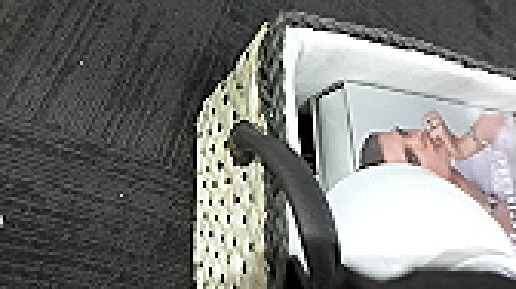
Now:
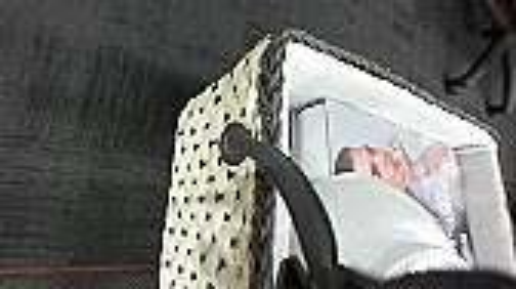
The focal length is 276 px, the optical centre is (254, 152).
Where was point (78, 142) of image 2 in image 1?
[161, 166]
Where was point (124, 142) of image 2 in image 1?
hidden
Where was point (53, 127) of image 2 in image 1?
[133, 138]
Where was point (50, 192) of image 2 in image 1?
[109, 237]
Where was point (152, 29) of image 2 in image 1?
hidden
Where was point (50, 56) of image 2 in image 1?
[147, 45]
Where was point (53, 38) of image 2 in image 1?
[156, 24]
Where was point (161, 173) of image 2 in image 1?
hidden
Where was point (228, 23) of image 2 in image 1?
hidden
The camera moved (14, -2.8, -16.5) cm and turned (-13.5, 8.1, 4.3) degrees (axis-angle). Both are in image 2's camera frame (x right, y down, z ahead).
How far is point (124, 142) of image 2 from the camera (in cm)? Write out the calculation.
In image 1: hidden, so can't triangulate
Depth by eye ≈ 46.4 cm
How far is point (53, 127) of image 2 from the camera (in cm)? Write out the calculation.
In image 1: (133, 138)
Lens distortion: small
Corrected for the turn = (133, 138) rotated by (13.5, -8.1, -4.3) degrees = (74, 79)
Shift in y = 79 − 127 = -48 px
Pixels from centre = 79 − 152 = -73 px
Depth = (focal length × move down − pixels from centre × move ahead) ÷ shift = (276 × (-2.8) − (-73) × (-16.5)) ÷ (-48) = (-772.8 − 1204.5) ÷ (-48) = -1977.3 ÷ (-48) = 41.2 cm
